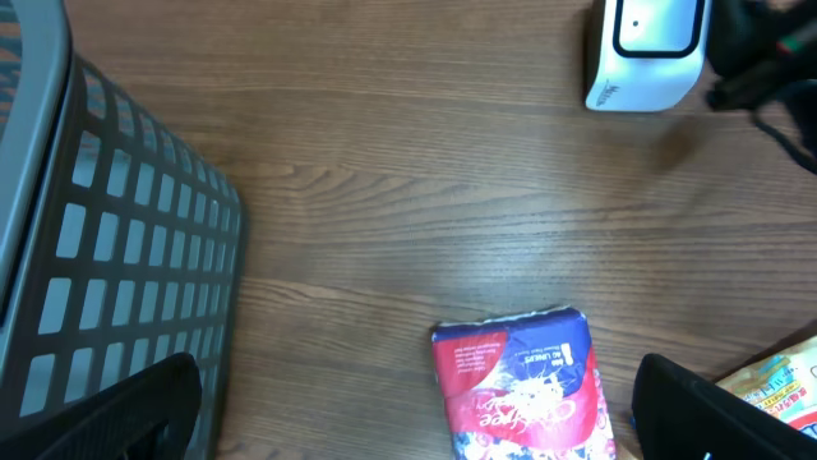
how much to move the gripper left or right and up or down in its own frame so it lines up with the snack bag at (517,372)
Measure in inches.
right by 3.5 in / down by 7.2 in
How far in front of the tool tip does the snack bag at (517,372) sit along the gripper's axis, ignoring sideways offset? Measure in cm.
18.6 cm
